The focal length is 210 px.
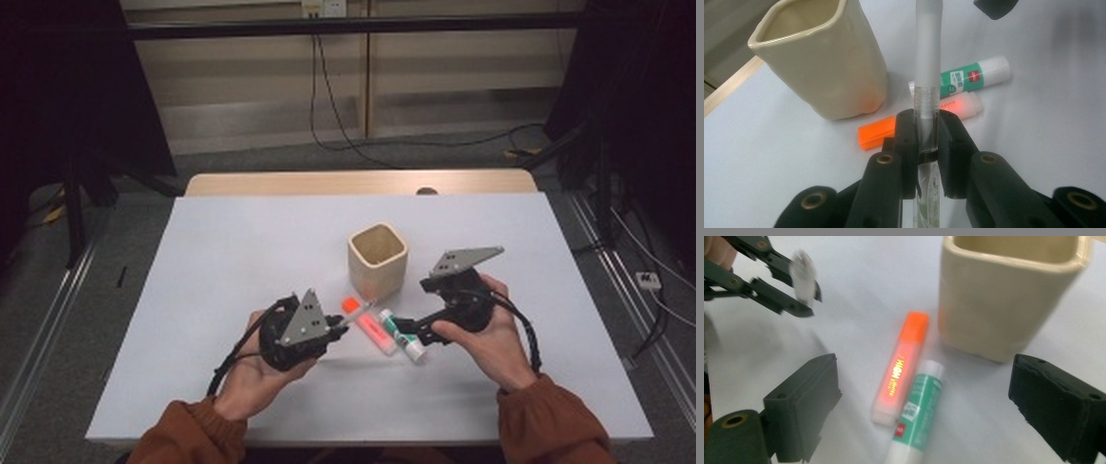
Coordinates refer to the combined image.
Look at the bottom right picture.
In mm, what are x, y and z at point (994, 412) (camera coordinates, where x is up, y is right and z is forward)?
(-53, 76, 173)

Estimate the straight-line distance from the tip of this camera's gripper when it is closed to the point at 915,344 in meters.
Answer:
0.091

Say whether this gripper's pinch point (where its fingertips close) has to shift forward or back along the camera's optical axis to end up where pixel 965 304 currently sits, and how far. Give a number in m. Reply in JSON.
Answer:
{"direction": "forward", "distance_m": 0.034}

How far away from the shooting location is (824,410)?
79 millimetres

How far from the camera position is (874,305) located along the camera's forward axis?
0.256 m

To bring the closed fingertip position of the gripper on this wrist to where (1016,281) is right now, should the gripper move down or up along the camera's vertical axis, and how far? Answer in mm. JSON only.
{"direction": "up", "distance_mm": 46}

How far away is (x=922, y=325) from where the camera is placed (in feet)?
0.704

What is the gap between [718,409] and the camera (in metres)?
0.201

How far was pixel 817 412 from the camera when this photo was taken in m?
0.073

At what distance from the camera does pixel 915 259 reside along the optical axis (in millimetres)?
298

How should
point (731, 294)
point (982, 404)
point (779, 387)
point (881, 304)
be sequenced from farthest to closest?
point (881, 304)
point (982, 404)
point (731, 294)
point (779, 387)

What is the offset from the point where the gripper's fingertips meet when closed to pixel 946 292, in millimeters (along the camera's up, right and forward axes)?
(48, 22, 39)

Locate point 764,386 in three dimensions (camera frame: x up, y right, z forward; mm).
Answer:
(-38, -143, 210)

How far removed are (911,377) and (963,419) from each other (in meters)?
0.058

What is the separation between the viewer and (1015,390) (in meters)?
0.091

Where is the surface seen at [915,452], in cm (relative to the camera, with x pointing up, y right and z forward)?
(-7.1, 0.7, 14.3)

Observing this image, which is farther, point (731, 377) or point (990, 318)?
point (731, 377)

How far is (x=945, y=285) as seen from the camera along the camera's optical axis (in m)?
0.148

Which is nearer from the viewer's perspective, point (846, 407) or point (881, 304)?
point (846, 407)

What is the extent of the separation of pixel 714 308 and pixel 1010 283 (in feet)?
1.207

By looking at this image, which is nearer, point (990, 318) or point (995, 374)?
point (990, 318)

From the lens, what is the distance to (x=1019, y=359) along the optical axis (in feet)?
0.290

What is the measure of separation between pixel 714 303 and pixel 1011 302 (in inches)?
14.82

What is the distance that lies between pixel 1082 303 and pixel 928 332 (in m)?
0.172

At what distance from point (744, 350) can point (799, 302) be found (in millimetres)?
151

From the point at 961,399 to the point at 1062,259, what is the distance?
0.124m

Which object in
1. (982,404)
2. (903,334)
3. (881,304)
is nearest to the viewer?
(982,404)
